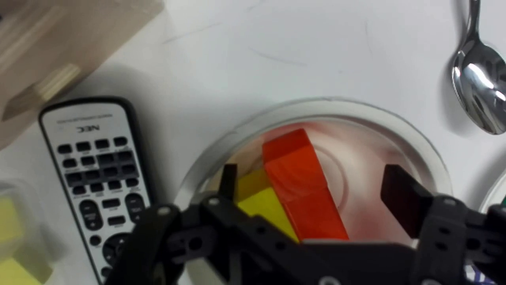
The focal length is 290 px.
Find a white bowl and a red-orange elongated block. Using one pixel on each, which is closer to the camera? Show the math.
White bowl: at (336, 106), depth ≈ 13.1 cm
Red-orange elongated block: at (304, 186), depth ≈ 16.8 cm
Depths: 13.1 < 16.8
Answer: white bowl
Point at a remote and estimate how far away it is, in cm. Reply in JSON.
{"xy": [95, 158], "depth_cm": 17.0}
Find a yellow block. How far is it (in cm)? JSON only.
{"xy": [268, 206], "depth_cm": 17.1}
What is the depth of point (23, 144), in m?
0.185
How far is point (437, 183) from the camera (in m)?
0.150
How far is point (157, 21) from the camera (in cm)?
17.0
